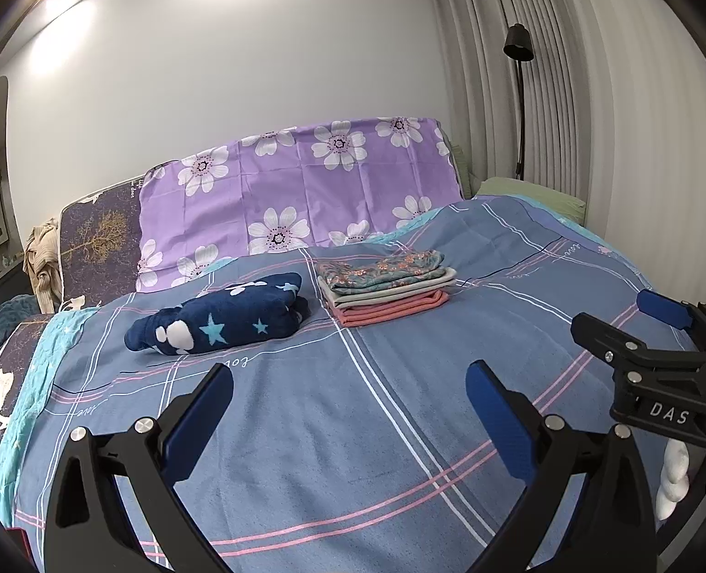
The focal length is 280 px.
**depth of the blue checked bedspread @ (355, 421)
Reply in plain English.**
Depth: 0.295 m.

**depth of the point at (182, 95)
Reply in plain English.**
Depth: 0.881 m.

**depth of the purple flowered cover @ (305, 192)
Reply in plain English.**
Depth: 1.064 m.

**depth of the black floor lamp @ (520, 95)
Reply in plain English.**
Depth: 0.903 m.

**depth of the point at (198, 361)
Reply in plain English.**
Depth: 0.419 m.

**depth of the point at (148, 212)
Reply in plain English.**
Depth: 0.916 m.

